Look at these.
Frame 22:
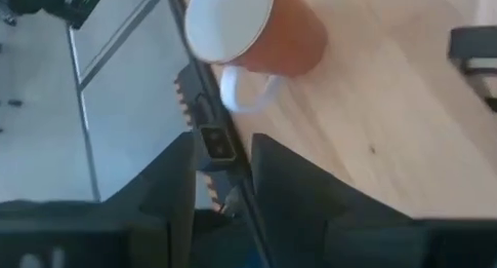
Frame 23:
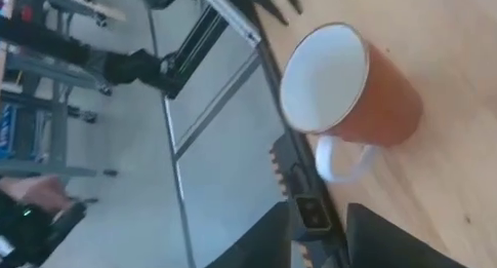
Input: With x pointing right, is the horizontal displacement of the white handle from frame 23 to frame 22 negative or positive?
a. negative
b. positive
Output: a
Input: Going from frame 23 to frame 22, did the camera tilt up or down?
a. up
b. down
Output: b
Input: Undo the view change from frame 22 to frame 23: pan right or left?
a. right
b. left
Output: a
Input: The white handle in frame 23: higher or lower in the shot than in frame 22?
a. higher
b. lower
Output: b
